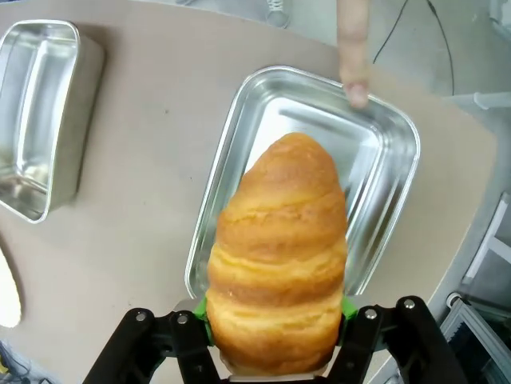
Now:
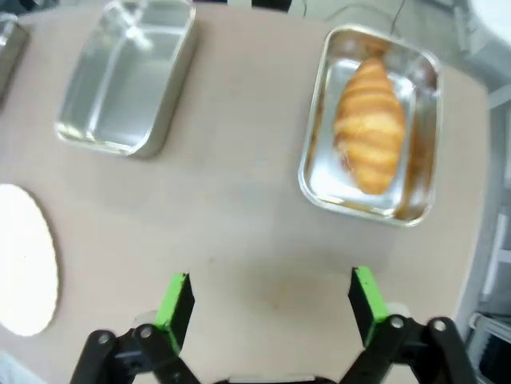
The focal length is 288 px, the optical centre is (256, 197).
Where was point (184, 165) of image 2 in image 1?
[96, 213]
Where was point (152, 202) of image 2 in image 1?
[74, 244]
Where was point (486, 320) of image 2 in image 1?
[462, 305]
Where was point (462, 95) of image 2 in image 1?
[459, 151]
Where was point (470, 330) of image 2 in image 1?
[447, 309]
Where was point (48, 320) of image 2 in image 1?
[17, 319]
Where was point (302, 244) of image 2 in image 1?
hidden
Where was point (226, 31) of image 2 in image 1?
[136, 43]
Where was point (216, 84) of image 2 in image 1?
[121, 121]
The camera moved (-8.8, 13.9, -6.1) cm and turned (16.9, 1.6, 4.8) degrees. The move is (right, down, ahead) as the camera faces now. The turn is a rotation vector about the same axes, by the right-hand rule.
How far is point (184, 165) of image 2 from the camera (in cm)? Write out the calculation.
Same point in image 1: (96, 213)
Lens distortion: too large to triangulate
Estimated depth ≈ 30.1 cm
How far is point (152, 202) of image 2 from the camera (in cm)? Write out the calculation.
Same point in image 1: (74, 244)
Lens distortion: too large to triangulate
Estimated depth ≈ 30.0 cm
